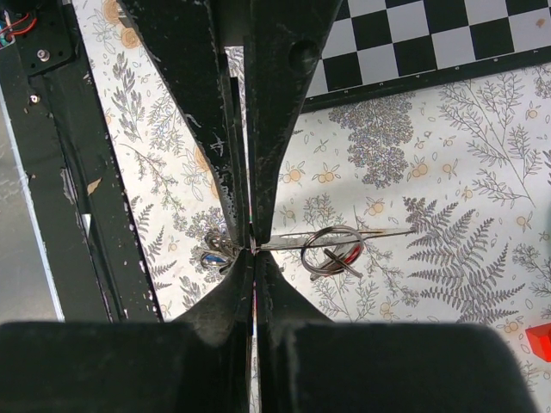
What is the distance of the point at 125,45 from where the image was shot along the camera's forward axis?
43.9 cm

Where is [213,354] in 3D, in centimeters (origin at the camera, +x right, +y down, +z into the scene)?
(-0.7, 1.7, 4.3)

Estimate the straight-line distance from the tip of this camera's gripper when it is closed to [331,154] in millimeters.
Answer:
278

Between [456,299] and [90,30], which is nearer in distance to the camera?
[456,299]

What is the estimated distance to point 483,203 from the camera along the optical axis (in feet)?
1.272

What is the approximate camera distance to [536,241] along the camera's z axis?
38.1cm

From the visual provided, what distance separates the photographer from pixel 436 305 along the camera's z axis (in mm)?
392

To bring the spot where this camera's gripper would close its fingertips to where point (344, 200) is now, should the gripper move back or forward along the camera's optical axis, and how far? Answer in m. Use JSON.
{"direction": "forward", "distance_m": 0.256}

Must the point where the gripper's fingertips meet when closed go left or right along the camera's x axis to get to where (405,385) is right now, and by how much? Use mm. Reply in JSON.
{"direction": "right", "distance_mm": 19}

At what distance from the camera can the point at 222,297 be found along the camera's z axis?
0.092 meters

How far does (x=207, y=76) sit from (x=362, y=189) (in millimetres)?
328

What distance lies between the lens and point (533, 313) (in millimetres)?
380

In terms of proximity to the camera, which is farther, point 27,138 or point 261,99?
point 27,138

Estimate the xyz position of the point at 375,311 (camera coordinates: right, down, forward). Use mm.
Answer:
(106, 112, 399)

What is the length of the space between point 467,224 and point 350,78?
0.192 meters

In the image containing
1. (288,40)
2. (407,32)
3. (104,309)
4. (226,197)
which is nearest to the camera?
(288,40)

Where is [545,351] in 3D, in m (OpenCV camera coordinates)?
(0.253, 0.136, 0.357)

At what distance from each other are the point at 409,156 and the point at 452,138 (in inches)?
1.80

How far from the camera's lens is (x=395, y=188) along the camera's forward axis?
398mm

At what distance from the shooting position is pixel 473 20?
37.3 cm

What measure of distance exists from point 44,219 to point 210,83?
0.445 m

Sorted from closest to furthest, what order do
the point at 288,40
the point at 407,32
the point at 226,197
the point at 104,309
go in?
1. the point at 288,40
2. the point at 226,197
3. the point at 407,32
4. the point at 104,309

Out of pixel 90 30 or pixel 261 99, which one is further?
pixel 90 30

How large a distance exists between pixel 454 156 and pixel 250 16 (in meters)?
0.360

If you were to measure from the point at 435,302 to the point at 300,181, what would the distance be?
188 millimetres

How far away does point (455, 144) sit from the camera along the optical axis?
39.2 centimetres

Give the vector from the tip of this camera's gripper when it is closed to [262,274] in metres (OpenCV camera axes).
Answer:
(0.004, 0.000, -0.037)
